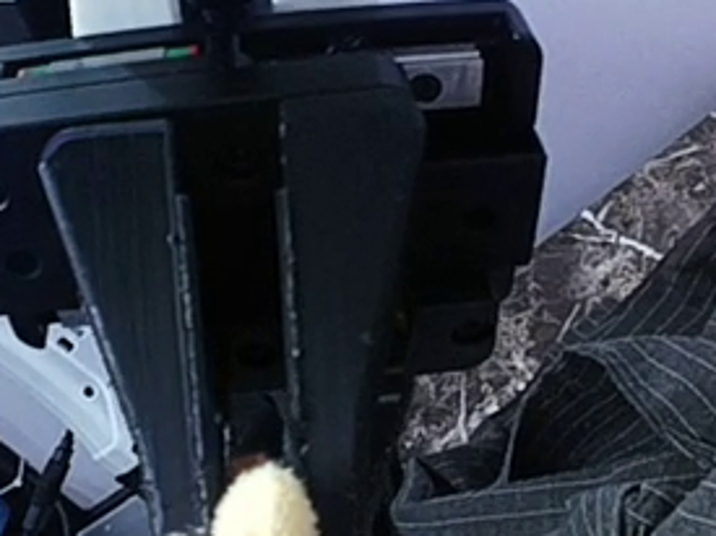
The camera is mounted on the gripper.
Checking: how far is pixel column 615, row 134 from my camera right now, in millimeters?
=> 642 mm.
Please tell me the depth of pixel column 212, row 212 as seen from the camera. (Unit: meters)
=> 0.130 m.
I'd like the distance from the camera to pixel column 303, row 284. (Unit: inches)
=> 4.4 in.
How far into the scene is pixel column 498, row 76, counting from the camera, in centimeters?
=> 14.6 cm.
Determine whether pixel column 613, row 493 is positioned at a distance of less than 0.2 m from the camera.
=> No.
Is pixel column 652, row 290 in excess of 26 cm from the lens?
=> Yes.
